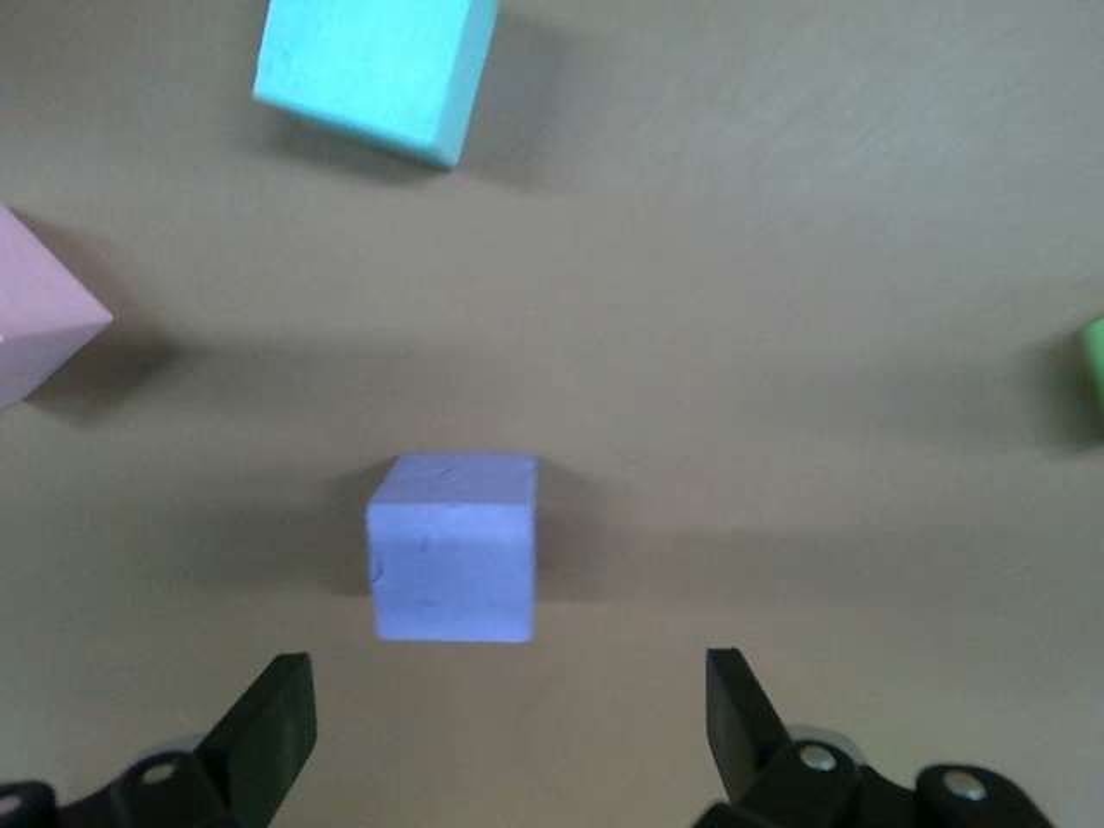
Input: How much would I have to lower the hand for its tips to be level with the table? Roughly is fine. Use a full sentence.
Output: The tool tip's height over the table is 143 mm.
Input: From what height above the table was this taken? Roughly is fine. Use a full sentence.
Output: The camera is 286 mm above the table.
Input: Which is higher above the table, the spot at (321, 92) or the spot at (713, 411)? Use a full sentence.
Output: The one that's higher is the spot at (321, 92).
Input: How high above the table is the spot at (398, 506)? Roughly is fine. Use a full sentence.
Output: Relative to the table, the height of the spot at (398, 506) is 68 mm.
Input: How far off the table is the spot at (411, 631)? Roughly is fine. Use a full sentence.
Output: The spot at (411, 631) is 72 mm above the table.
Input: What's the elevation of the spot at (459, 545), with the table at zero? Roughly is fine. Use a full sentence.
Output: Measured up from the table, the spot at (459, 545) is at 70 mm.
